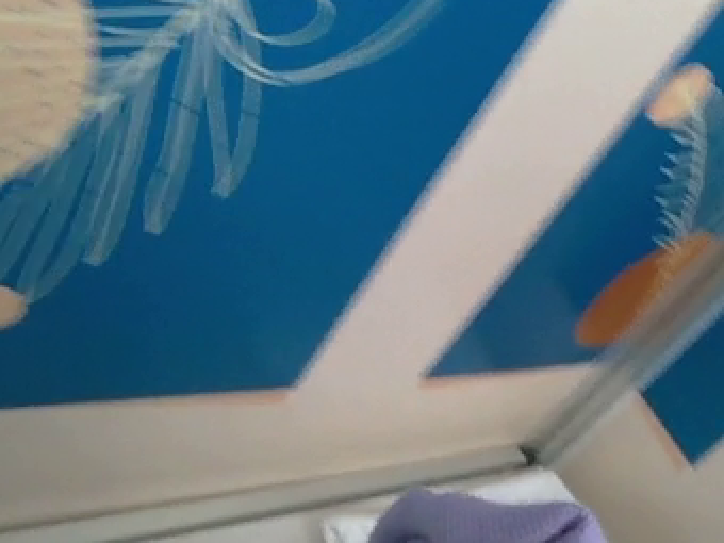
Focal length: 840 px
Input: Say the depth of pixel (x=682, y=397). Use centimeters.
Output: 81.9 cm
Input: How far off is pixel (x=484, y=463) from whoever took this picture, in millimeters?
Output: 878 mm
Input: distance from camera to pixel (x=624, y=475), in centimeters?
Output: 86.4 cm
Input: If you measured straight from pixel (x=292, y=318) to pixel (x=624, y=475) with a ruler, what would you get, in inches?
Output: 19.1 in
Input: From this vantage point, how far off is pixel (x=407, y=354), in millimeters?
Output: 663 mm
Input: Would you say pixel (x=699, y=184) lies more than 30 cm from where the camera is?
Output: yes
